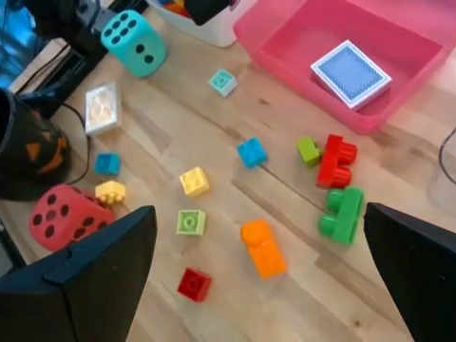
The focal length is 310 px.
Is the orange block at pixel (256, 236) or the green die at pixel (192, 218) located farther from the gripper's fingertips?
The green die.
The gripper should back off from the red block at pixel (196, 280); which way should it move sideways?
Right.
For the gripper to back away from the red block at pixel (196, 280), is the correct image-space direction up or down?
Up.
